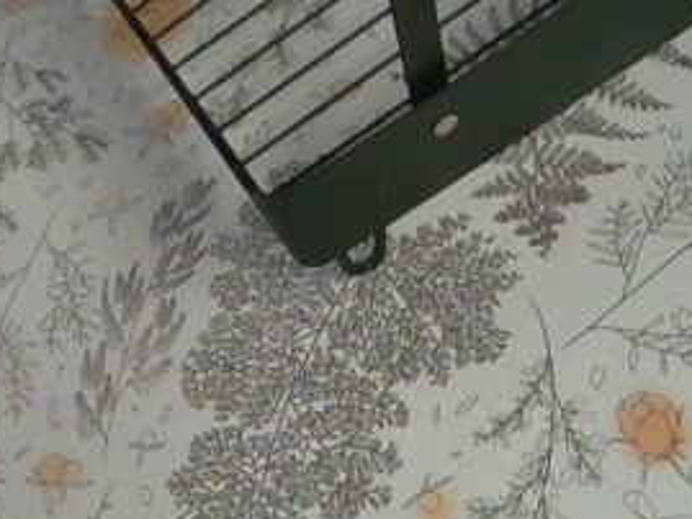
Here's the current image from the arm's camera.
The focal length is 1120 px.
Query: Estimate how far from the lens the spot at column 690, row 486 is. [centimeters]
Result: 33.9 centimeters
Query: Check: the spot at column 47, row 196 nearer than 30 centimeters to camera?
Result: no
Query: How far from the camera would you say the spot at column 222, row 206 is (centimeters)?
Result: 41.2 centimeters
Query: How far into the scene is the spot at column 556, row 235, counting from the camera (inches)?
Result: 15.0 inches
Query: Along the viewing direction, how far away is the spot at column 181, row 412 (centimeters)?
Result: 38.0 centimeters
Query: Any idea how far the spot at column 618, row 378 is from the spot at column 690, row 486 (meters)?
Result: 0.037 meters
